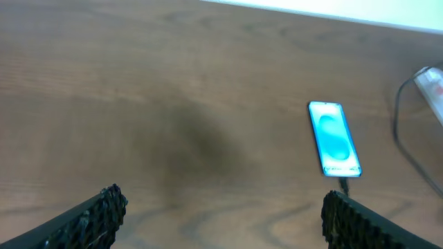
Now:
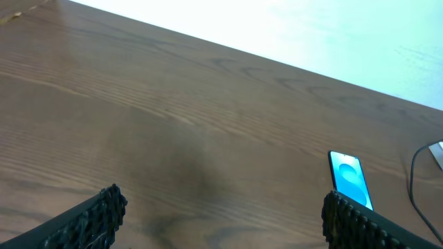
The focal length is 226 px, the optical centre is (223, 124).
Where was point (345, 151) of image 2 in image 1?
[325, 98]
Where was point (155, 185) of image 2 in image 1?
[116, 183]
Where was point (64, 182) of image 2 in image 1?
[5, 204]
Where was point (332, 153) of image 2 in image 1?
[311, 104]
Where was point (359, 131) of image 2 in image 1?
[340, 72]
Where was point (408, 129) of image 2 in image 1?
[392, 60]
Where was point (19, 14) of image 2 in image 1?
out of view
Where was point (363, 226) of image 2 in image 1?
on the gripper
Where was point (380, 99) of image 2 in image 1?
[361, 30]
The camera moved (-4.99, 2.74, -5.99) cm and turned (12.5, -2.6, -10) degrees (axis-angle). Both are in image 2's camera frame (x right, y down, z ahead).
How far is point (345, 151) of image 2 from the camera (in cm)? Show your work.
Same point in image 1: (325, 98)
Lens distortion: small
Corrected for the turn = (325, 98) rotated by (-12.5, 2.6, 10) degrees = (337, 167)
Shift in y = 167 − 151 = 16 px
Pixels from centre = 167 − 124 = 43 px
Depth = (focal length × move down − pixels from centre × move ahead) / shift = (226 × 2.74 − 43 × (-5.99)) / 16 = (619.24 − (-257.57)) / 16 = 876.81 / 16 = 54.8 cm
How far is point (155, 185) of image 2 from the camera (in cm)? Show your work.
Same point in image 1: (116, 183)
Lens distortion: small
Corrected for the turn = (116, 183) rotated by (-12.5, 2.6, 10) degrees = (107, 217)
Shift in x = 107 − 155 = -48 px
Pixels from centre = 107 − 223 = -116 px
Depth = (focal length × move right − pixels from centre × move ahead) / shift = (226 × (-4.99) − (-116) × (-5.99)) / (-48) = (-1127.74 − 694.84) / (-48) = -1822.58 / (-48) = 38.0 cm
